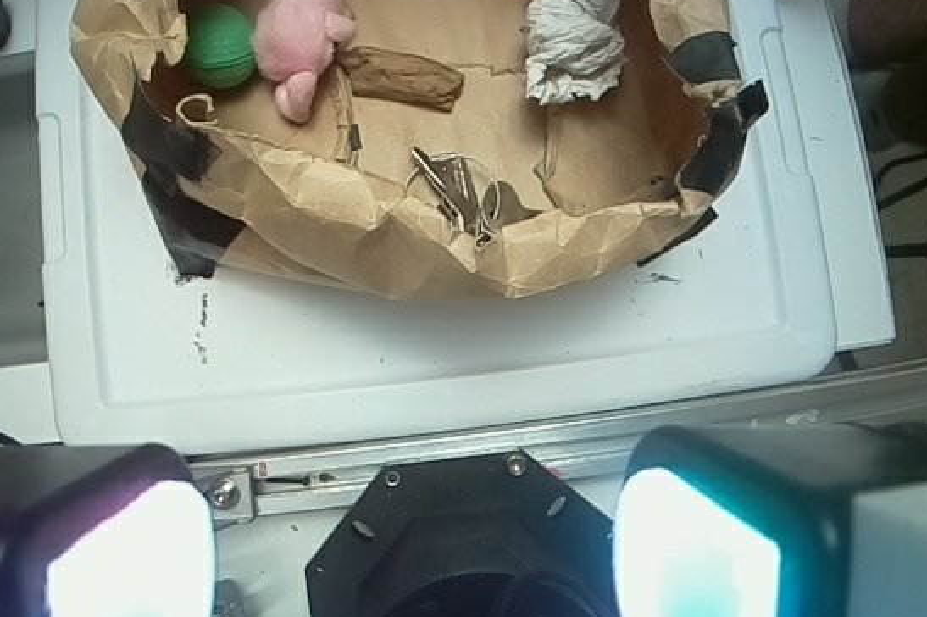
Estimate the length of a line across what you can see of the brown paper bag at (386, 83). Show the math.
Real size ≈ 23.2 cm
Edge pixels: (90, 83), (739, 83)
Apparent size = 739 − 90 = 649 px
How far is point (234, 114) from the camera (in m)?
0.292
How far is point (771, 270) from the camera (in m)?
0.282
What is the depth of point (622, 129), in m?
0.286
